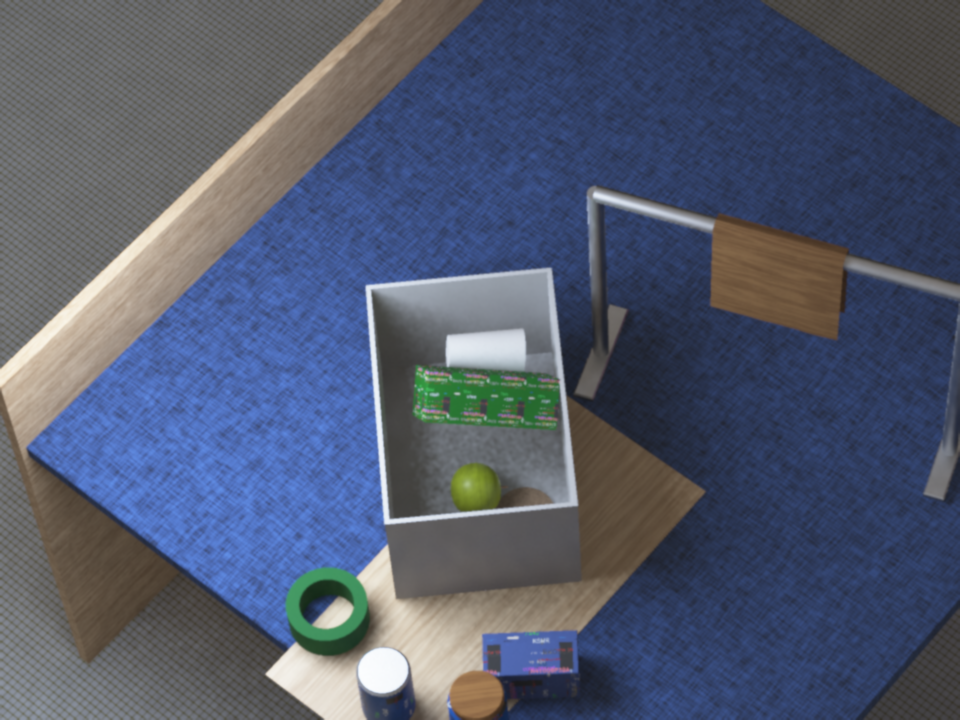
the can seen at 385,685 z-depth:
4.78 m.
the box seen at 486,397 range from camera:
4.87 m.
the cup seen at 487,350 camera depth:
4.96 m.
the spot at 918,408 depth value:
5.09 m.
point-to-point distance the can seen at 385,685–the box seen at 486,397:
0.42 m.
depth at the spot at 515,613:
4.95 m.
range the spot at 270,654 to the cup seen at 487,350:
0.96 m.
the spot at 538,564 depth estimate:
4.92 m.
